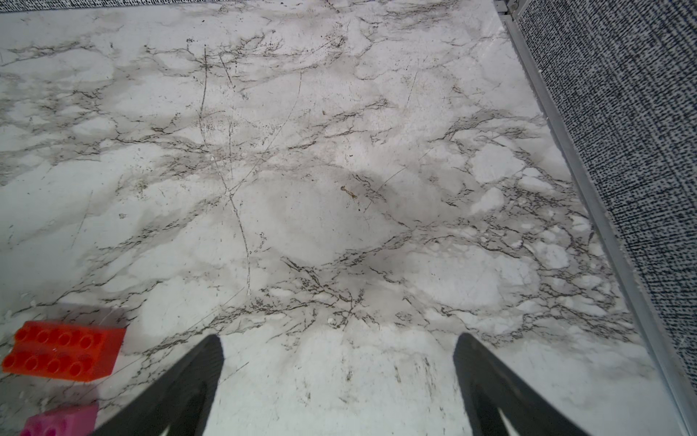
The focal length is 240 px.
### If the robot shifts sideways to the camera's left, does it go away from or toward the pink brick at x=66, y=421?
toward

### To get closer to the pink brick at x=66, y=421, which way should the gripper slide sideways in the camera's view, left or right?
left

